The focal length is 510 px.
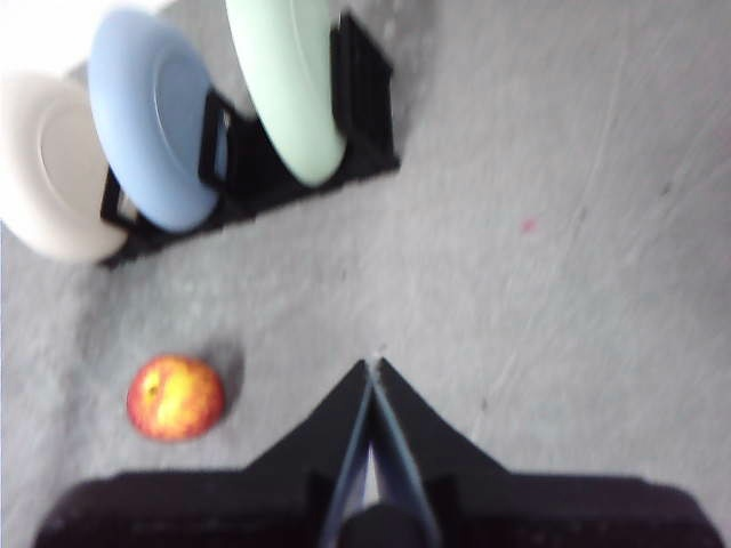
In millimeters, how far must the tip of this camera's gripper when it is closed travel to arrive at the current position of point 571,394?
230

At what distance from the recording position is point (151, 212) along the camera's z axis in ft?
1.417

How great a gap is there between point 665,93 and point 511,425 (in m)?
0.245

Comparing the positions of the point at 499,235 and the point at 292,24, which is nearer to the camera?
the point at 292,24

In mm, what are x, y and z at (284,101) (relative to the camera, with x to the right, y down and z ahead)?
(-57, -110, 331)

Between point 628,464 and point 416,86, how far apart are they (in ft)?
1.121

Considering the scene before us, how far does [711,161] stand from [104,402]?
0.587m

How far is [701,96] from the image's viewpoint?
335mm

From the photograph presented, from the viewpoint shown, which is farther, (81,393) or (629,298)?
(81,393)

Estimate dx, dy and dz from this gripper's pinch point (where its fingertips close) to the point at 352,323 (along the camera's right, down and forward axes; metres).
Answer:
(-0.018, 0.016, 0.287)

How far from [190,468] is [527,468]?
301mm

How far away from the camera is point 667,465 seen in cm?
28.6

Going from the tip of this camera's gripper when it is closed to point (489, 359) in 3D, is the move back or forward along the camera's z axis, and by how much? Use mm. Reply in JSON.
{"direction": "forward", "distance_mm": 221}

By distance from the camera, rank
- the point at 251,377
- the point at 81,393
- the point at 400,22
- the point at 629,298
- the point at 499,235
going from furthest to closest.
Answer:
the point at 81,393, the point at 400,22, the point at 251,377, the point at 499,235, the point at 629,298

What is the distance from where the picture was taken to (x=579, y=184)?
14.14 inches

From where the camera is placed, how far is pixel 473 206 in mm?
397

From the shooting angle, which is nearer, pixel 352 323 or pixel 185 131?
pixel 352 323

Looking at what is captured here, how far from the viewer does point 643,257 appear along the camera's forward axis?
32.5 cm

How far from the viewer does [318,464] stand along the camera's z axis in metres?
0.081

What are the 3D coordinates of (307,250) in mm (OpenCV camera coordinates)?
(-61, -20, 471)

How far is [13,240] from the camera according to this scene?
30.82 inches

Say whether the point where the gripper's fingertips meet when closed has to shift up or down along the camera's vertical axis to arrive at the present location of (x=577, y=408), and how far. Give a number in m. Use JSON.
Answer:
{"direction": "down", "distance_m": 0.058}

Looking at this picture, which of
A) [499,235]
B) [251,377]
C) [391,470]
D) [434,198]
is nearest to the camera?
[391,470]

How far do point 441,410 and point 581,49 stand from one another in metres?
0.289

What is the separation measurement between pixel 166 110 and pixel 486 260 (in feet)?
0.961

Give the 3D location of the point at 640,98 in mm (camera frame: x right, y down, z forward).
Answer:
(182, -119, 356)

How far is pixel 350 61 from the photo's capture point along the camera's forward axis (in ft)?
1.339
